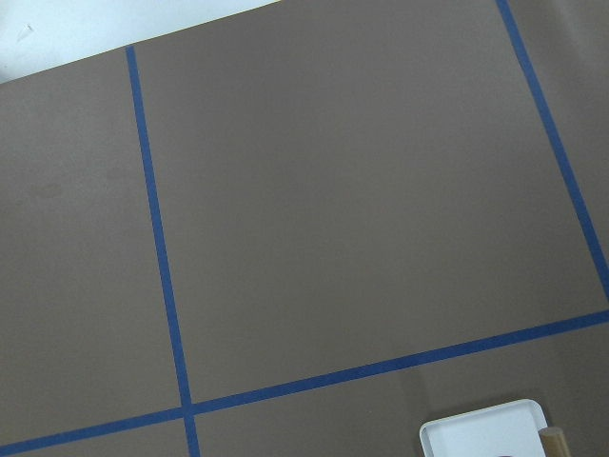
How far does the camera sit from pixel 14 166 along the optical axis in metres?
0.49

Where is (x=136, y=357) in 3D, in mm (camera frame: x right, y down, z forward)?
(-165, 124, 434)

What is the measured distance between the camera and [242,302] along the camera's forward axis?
43.1cm

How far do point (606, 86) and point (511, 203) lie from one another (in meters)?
0.15

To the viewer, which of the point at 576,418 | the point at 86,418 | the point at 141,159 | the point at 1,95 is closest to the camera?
the point at 576,418

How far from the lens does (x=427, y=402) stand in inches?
15.50

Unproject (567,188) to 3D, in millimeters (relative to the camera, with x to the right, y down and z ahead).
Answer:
(246, -39, 414)

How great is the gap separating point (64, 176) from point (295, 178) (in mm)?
255

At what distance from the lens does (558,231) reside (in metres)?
0.41

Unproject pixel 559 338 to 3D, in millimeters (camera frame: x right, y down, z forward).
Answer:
(225, 95, 390)

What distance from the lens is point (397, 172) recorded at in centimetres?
43.7

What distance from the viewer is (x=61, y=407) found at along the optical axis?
0.43 meters

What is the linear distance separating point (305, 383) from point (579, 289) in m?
0.26

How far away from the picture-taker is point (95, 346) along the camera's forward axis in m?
0.44

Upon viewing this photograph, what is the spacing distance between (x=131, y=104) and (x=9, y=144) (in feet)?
0.49

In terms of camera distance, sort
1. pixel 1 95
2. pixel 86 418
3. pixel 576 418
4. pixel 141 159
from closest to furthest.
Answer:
pixel 576 418
pixel 86 418
pixel 141 159
pixel 1 95

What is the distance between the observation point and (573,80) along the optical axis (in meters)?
0.43

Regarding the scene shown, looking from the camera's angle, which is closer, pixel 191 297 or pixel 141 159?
pixel 191 297

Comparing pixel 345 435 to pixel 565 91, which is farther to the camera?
pixel 565 91

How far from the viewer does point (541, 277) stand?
402mm

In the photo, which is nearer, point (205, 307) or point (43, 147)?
point (205, 307)

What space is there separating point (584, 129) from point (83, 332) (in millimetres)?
530

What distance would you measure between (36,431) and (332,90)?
45.2 cm
